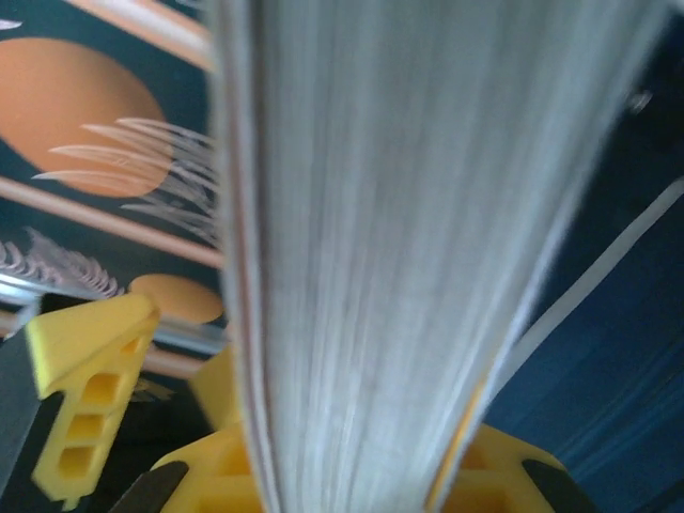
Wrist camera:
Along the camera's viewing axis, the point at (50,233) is 68.8 cm out.
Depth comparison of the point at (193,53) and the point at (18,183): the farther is the point at (18,183).
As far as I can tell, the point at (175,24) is 43.1 cm from the camera.
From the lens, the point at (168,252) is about 71.8 cm away.
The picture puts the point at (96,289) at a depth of 80.4 cm.
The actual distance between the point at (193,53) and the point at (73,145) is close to 23.0 cm.
